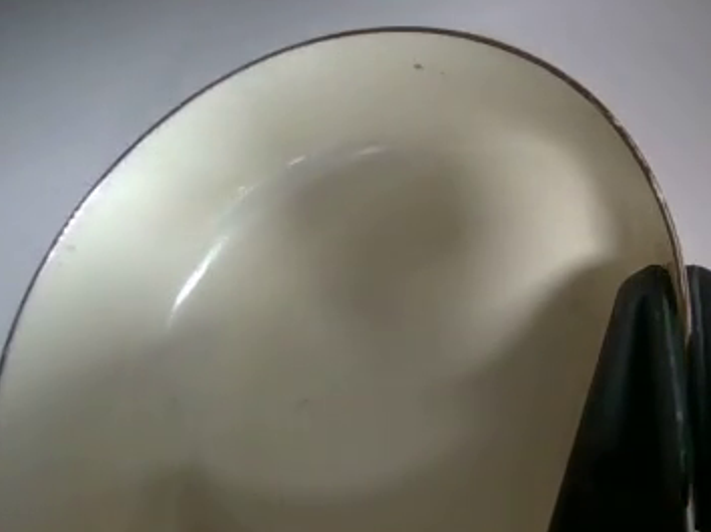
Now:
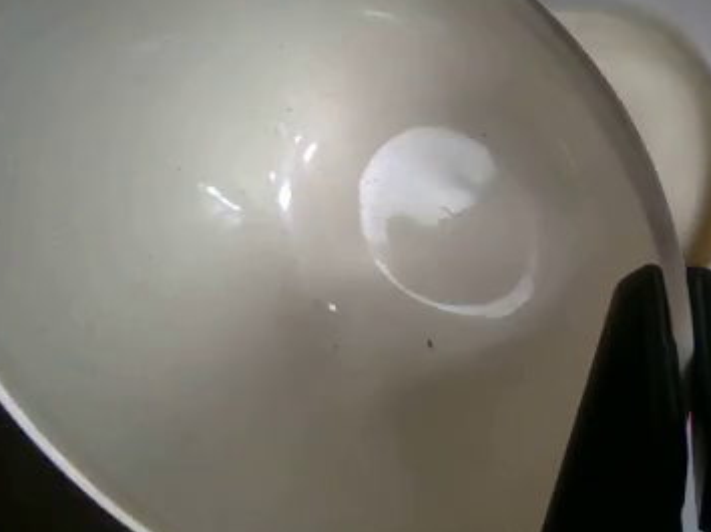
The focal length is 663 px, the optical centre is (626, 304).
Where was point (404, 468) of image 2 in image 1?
out of view
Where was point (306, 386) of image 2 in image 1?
out of view
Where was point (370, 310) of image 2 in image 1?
out of view
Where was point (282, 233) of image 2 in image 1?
out of view
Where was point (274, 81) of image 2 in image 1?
out of view
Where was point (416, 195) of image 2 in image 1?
out of view
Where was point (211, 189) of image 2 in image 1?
out of view
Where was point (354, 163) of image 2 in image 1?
out of view
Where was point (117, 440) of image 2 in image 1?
out of view
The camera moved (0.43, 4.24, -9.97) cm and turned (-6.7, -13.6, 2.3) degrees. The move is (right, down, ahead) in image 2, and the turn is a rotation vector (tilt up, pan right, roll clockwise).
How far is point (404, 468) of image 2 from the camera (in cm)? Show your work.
In image 1: out of view, so can't triangulate
Estimated depth ≈ 17.1 cm
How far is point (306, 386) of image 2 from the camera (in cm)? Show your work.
In image 1: out of view, so can't triangulate
Estimated depth ≈ 17.9 cm
